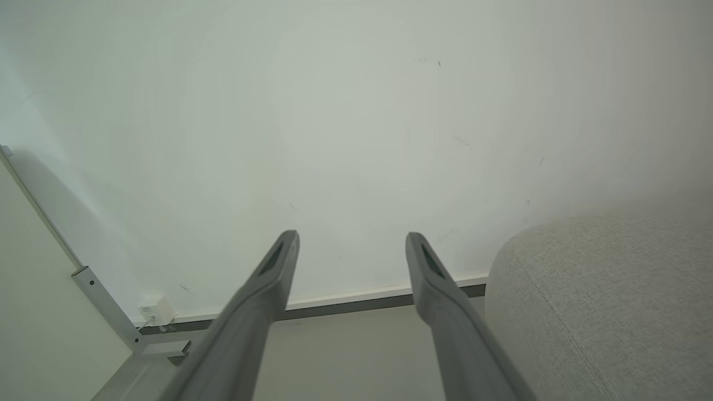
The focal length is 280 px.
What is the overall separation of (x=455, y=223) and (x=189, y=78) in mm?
689

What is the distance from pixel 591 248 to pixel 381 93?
0.444 meters

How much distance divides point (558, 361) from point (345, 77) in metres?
0.565

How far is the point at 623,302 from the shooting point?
0.247 metres

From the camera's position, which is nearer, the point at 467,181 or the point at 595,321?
the point at 595,321

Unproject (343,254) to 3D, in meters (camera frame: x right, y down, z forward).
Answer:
(-0.033, 0.088, 0.746)

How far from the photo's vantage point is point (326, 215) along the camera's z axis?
27.54 inches

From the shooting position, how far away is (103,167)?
2.351 ft

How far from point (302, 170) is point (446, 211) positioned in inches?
14.04

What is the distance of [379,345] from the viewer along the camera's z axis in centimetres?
70.1

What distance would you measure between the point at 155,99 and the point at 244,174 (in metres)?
0.256

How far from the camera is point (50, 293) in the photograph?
637 millimetres

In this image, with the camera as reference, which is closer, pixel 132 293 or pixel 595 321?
pixel 595 321

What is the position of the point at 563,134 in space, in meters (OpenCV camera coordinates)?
(0.426, -0.178, 0.548)

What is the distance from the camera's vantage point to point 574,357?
24.7cm

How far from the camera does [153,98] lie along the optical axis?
61.8 centimetres

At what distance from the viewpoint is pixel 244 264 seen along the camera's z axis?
80.3 cm

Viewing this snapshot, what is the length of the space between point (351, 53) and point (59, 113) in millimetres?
761

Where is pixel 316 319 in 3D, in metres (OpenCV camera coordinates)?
(-0.123, 0.303, 0.845)

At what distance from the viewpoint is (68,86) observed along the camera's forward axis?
62.4cm

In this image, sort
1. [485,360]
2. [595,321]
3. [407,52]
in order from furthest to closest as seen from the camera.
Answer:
[407,52], [595,321], [485,360]

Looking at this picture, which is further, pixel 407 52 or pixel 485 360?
pixel 407 52

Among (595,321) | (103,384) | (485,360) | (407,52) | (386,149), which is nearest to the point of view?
(485,360)
